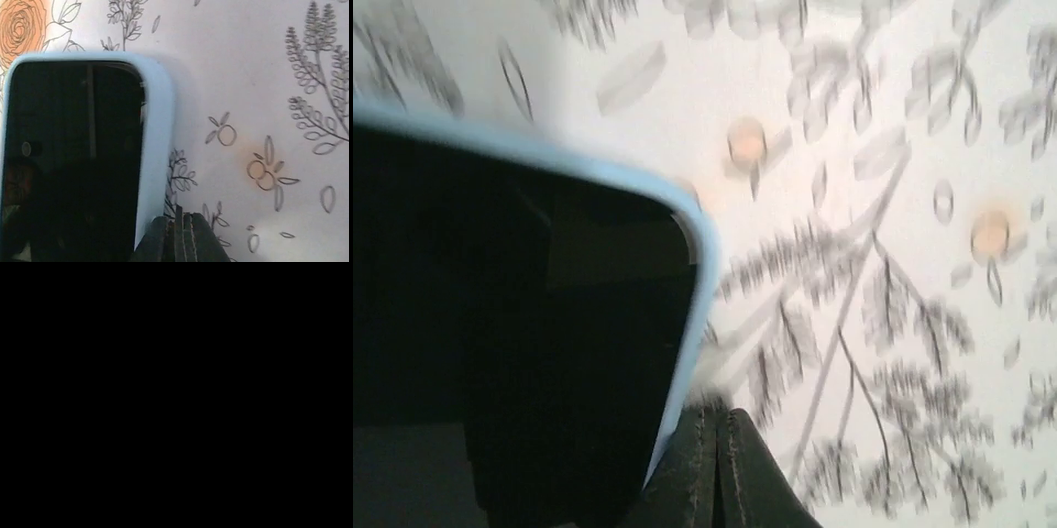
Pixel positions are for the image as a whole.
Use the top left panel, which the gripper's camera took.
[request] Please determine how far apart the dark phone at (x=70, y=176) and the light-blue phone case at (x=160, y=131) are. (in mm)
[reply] ~37 mm
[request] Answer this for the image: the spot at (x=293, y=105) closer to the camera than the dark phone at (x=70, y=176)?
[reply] Yep
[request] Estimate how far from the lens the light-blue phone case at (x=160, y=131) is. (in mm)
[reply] ~98 mm
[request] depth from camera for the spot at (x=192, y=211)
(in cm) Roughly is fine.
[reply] ~10 cm
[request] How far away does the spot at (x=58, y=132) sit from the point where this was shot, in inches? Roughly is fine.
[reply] ~4 in
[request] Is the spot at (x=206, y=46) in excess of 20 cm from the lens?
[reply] Nope
